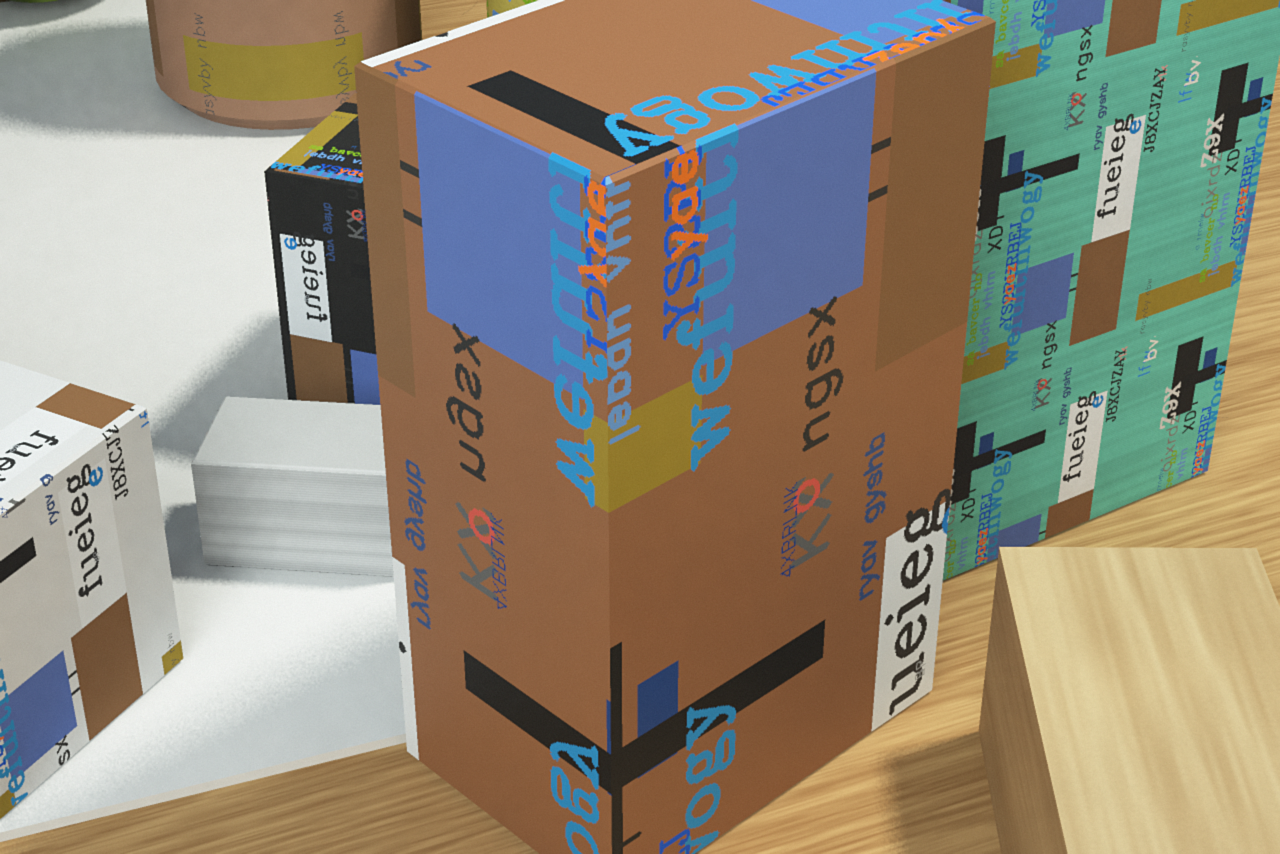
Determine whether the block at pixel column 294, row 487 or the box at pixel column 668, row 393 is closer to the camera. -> The box
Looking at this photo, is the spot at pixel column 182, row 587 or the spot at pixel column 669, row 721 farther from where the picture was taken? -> The spot at pixel column 182, row 587
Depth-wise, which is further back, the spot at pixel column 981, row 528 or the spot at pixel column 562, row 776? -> The spot at pixel column 981, row 528
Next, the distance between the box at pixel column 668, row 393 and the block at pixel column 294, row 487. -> 14.8 centimeters
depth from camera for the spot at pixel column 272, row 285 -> 59.6 centimeters
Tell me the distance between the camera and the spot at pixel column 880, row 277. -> 37.7 centimeters
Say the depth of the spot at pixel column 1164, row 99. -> 44.9 centimeters
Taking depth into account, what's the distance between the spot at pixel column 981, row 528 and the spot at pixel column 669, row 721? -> 12.4 centimeters
